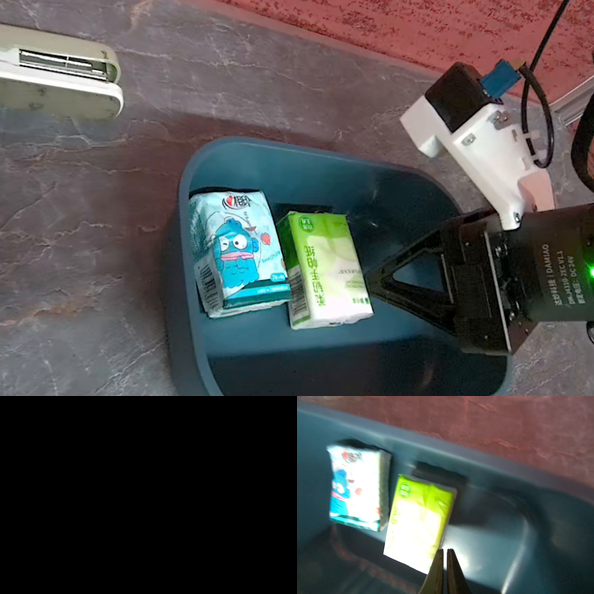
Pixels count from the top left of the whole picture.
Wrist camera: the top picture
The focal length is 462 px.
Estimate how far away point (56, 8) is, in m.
0.33
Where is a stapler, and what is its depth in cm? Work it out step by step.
Pixel: (25, 67)
Edges: (21, 109), (34, 29)
Apparent span = sqrt((34 - 21)**2 + (109 - 29)**2) = 81 px
Real span ~ 4.6 cm
Distance = focal length * real span / apparent span = 462 * 4.6 / 81 = 26.2 cm
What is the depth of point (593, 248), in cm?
22.0
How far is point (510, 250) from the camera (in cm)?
24.5
